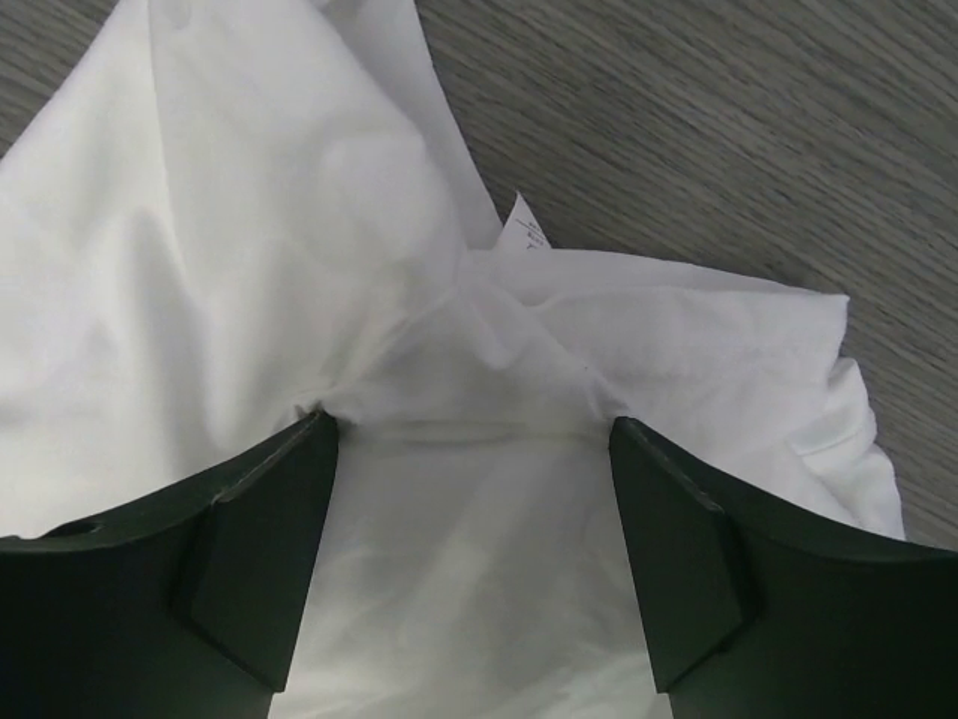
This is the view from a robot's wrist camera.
how much further forward from fingertips to the cloth at (250, 225)
Report lengths in cm. Number only. Answer: 2.7
which way to nudge the arm for the cloth at (250, 225), left or right Answer: left
